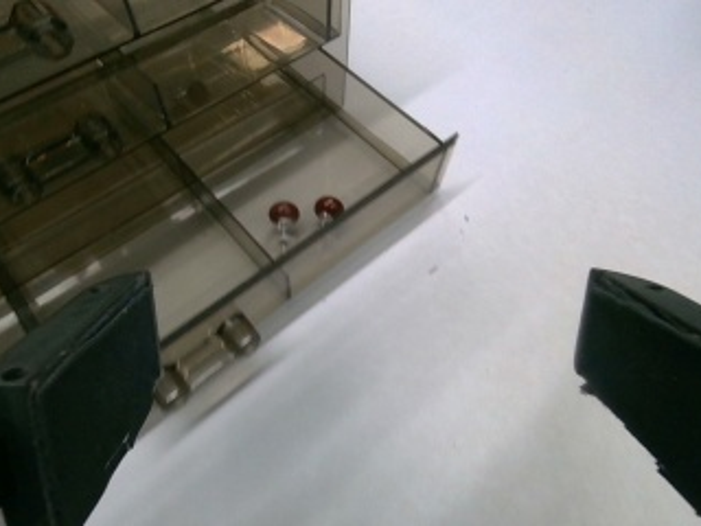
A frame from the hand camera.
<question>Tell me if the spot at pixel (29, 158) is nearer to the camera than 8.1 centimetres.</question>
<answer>nope</answer>
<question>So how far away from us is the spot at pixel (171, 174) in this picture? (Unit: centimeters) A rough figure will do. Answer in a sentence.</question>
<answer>The depth of the spot at pixel (171, 174) is 18 centimetres.</answer>
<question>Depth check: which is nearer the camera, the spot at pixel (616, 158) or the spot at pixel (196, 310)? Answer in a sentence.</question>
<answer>Between the spot at pixel (196, 310) and the spot at pixel (616, 158), the nearer to the camera turns out to be the spot at pixel (196, 310).</answer>
